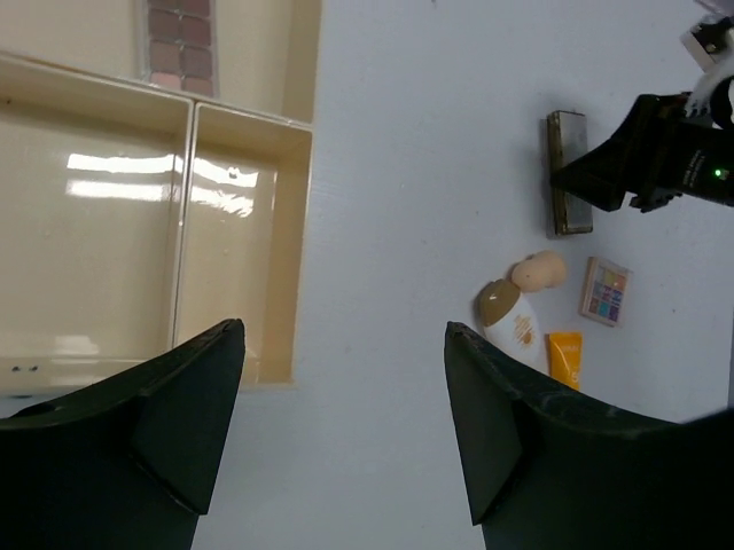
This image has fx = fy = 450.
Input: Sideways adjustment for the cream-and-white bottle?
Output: right: 15 cm
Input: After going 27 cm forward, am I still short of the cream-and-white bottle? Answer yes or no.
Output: no
